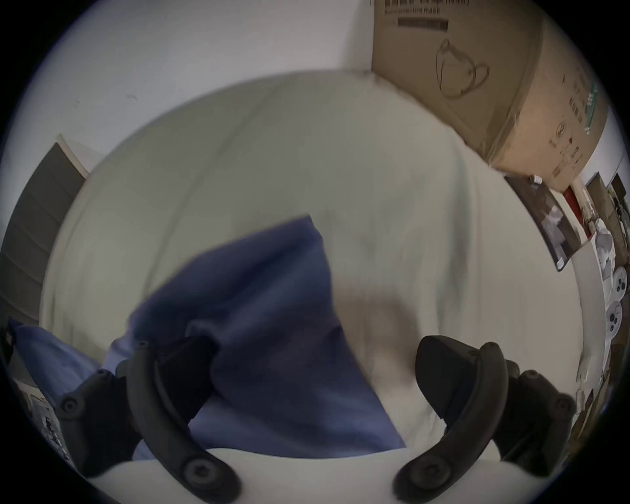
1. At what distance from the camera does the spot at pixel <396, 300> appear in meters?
0.103
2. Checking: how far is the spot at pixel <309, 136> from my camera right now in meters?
0.186
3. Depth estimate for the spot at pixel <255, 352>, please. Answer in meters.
0.074
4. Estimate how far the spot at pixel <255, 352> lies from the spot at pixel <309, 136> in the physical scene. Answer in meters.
0.211
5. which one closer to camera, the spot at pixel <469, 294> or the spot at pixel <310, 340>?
spot at pixel <310, 340>
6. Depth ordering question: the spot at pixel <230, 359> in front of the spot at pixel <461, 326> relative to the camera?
Yes.
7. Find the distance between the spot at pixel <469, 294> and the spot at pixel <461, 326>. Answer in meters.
0.024
